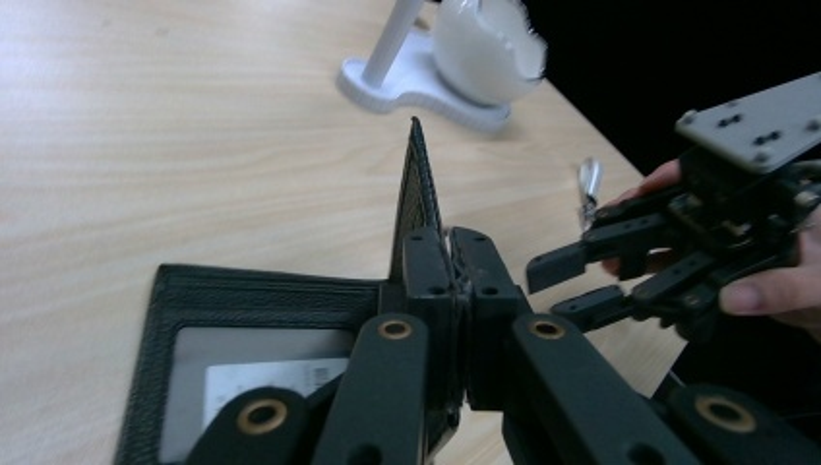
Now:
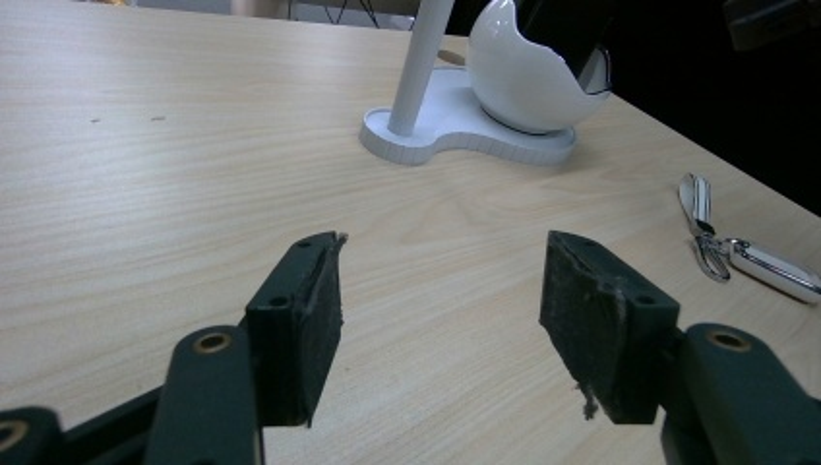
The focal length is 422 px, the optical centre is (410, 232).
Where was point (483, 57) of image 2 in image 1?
[447, 30]
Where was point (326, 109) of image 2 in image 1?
[306, 50]
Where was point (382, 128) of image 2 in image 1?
[356, 77]
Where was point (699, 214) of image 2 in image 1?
[590, 189]
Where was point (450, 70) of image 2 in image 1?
[417, 35]
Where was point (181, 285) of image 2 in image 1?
[203, 177]
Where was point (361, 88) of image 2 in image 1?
[335, 35]
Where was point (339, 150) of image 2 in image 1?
[318, 89]
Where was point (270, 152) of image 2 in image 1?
[261, 80]
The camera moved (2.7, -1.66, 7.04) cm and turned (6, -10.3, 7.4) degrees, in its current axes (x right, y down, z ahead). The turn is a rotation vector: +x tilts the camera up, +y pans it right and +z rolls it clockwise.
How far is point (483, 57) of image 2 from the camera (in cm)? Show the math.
Same point in image 1: (447, 30)
Lens distortion: small
Corrected for the turn = (447, 30) rotated by (-6, 10.3, -7.4) degrees = (498, 70)
Disparity in x = 498 - 483 = 15 px
Pixels from centre = 498 - 410 = 88 px
Depth = (focal length × move right - pixels from centre × move ahead) / disparity = (422 × 2.7 - 88 × 7.04) / 15 = (1139.4 - 619.52) / 15 = 519.88 / 15 = 34.7 cm
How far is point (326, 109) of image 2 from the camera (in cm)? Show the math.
Same point in image 1: (306, 50)
Lens distortion: small
Corrected for the turn = (306, 50) rotated by (-6, 10.3, -7.4) degrees = (368, 114)
Disparity in x = 368 - 326 = 42 px
Pixels from centre = 368 - 410 = -42 px
Depth = (focal length × move right - pixels from centre × move ahead) / disparity = (422 × 2.7 - (-42) × 7.04) / 42 = (1139.4 - (-295.68)) / 42 = 1435.08 / 42 = 34.2 cm
